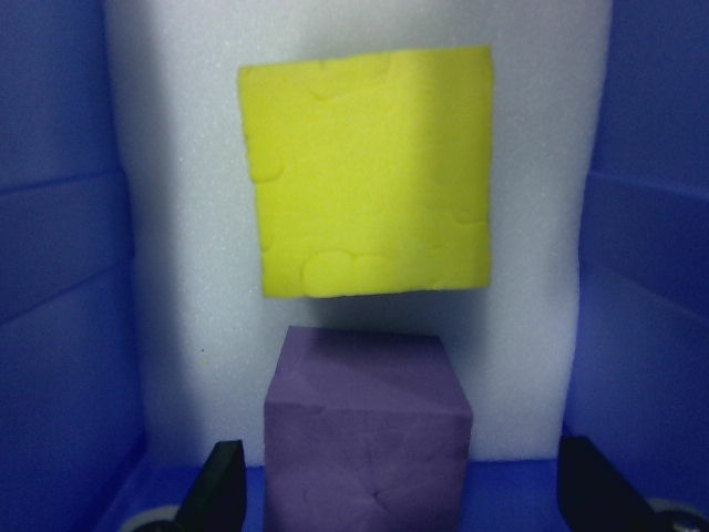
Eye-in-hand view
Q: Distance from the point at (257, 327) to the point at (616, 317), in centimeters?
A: 12.9 cm
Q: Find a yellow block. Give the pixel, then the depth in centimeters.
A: (371, 171), 12.6 cm
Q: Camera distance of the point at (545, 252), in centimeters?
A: 19.3 cm
